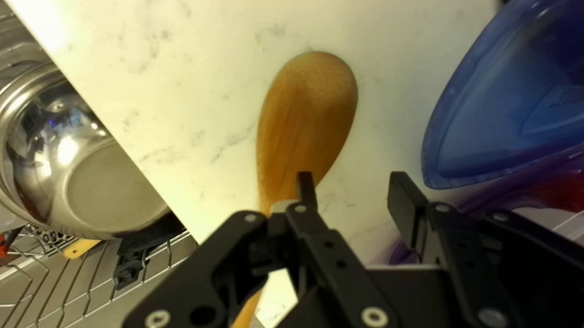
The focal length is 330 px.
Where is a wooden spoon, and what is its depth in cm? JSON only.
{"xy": [310, 105], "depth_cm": 20.0}
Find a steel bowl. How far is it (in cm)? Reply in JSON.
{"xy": [87, 168], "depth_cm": 39.2}
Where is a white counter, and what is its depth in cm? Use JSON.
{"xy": [182, 91], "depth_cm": 18.5}
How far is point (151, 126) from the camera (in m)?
0.187
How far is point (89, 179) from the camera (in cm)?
39.8
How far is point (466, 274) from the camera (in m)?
0.084
